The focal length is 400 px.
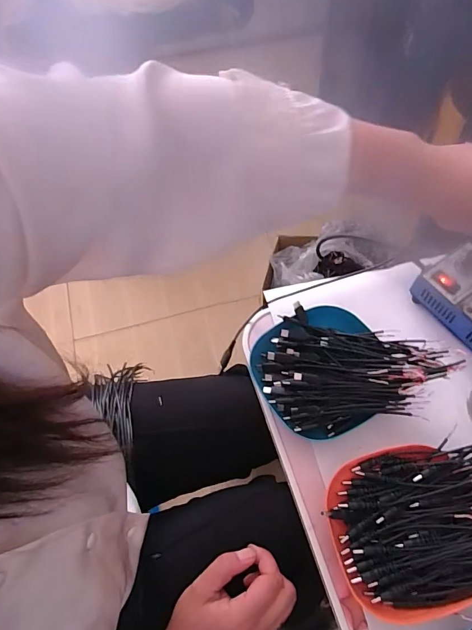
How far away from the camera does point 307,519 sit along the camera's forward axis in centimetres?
35.1

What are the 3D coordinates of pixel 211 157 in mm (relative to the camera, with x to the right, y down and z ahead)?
(-15, -110, 309)

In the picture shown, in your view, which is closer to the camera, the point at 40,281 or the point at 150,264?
the point at 40,281

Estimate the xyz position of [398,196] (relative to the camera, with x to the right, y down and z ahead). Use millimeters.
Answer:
(134, -92, 325)

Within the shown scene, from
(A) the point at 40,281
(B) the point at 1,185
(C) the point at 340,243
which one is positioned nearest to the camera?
(B) the point at 1,185

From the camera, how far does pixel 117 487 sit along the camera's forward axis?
1.033 feet

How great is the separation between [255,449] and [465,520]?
231mm

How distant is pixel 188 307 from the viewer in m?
1.11

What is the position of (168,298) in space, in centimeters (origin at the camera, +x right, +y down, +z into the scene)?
(-17.2, -3.1, 109.6)

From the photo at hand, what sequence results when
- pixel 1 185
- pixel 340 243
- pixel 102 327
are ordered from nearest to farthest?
pixel 1 185 → pixel 340 243 → pixel 102 327

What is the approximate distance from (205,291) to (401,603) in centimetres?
90.5

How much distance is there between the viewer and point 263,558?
1.110 ft

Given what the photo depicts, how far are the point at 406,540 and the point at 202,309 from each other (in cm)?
86.4

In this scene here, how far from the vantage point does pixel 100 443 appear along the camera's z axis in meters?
0.28

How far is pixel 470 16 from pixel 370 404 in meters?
0.84

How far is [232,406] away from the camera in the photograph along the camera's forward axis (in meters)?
0.46

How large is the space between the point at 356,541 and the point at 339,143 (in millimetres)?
324

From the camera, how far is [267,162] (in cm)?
31.0

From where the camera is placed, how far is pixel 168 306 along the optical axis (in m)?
1.09

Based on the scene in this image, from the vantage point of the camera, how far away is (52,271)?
0.29 metres

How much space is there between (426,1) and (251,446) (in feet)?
3.06

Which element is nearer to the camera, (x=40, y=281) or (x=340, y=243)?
(x=40, y=281)
